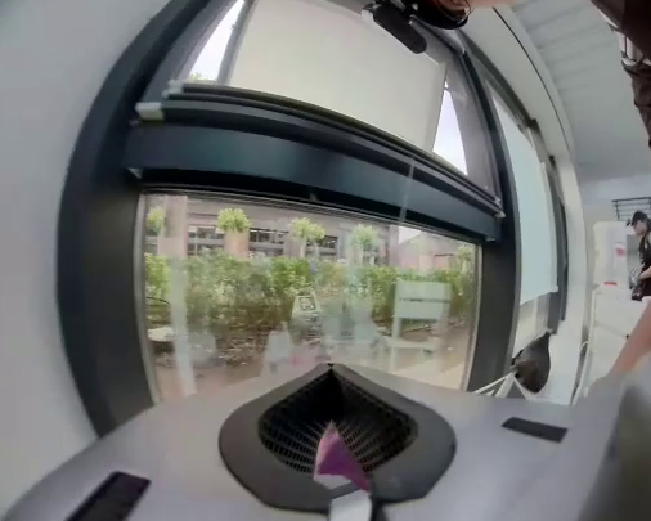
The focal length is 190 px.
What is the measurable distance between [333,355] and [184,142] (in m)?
0.424

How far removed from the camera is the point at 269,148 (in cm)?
22.8

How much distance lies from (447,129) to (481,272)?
0.563 m

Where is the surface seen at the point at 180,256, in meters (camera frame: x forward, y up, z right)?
(0.266, 0.009, -0.227)

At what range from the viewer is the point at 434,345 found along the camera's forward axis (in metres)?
0.480

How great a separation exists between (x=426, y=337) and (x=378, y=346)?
167 mm

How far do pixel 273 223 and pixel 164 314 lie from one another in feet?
0.771

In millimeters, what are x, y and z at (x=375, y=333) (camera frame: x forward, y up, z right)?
(404, -162, 110)

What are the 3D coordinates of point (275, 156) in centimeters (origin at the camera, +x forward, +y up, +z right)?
(23.1, 13.4, -6.3)

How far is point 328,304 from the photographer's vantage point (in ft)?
1.195

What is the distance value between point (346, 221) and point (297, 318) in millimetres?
204

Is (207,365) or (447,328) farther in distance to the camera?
(447,328)

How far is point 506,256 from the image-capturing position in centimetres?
45.3

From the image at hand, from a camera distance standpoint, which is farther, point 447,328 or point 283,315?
point 447,328

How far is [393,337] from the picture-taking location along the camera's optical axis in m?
0.424

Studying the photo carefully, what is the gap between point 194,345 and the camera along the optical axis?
10.62 inches

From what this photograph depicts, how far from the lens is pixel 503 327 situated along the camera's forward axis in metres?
0.446

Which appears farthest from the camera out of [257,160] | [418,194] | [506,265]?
[506,265]

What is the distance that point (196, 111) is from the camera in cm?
17.8

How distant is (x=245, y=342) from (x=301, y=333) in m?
0.102

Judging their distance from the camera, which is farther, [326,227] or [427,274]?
[427,274]

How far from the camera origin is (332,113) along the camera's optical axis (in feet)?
0.815

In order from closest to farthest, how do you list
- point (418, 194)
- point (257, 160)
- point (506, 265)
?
point (257, 160)
point (418, 194)
point (506, 265)
